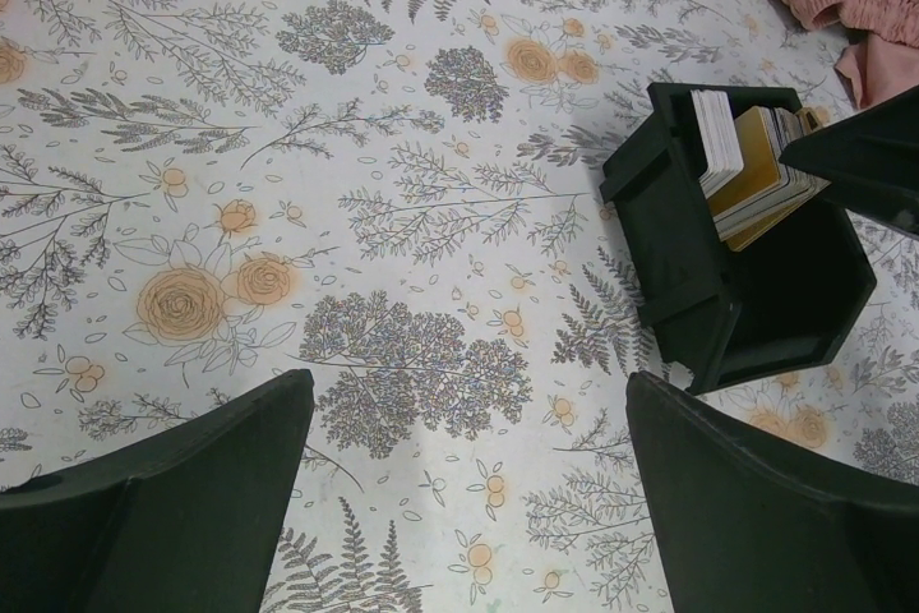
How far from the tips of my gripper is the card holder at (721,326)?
Around 20.2 centimetres.
